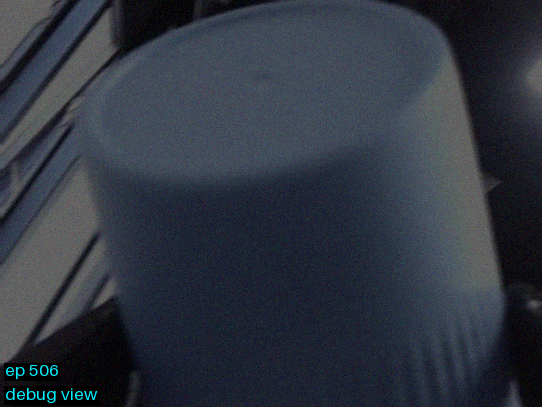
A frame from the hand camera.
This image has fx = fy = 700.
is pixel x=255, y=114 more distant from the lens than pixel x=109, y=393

No

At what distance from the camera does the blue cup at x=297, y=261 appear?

Around 8.9 cm

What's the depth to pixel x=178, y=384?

Around 10.4 cm

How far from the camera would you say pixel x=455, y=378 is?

Around 10.1 cm

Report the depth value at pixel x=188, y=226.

Around 9.0 cm

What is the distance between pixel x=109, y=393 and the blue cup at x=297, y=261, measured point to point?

Around 4.8 cm

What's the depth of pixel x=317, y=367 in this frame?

Around 9.5 cm

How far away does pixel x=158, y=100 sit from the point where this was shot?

Around 10.3 cm

